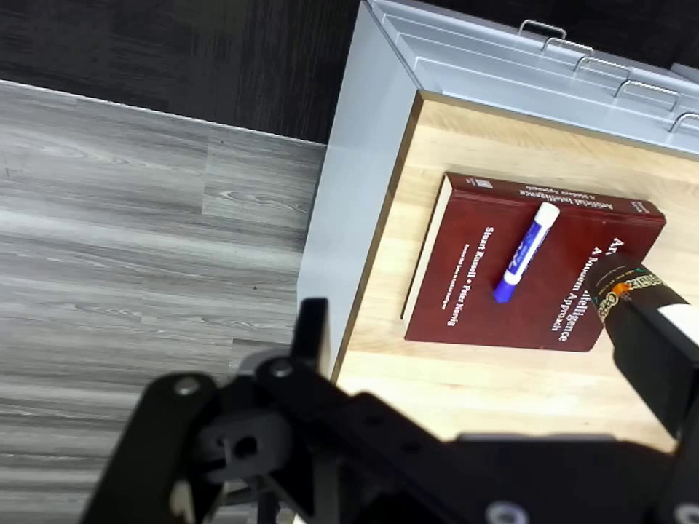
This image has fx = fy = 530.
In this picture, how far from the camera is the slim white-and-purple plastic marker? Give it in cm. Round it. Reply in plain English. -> Around 53 centimetres.
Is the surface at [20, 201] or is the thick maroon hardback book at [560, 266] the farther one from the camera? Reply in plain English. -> The surface at [20, 201] is further away.
